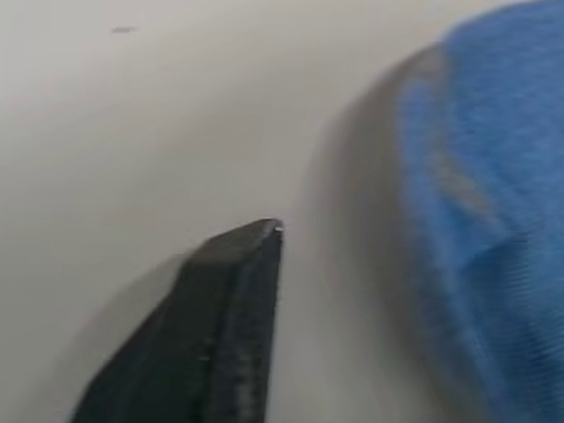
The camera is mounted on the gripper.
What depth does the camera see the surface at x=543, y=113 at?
11.4 cm

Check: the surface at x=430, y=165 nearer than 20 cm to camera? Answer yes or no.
Yes

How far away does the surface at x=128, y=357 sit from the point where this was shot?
6.9 cm

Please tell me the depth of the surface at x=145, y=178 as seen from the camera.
10.7 cm

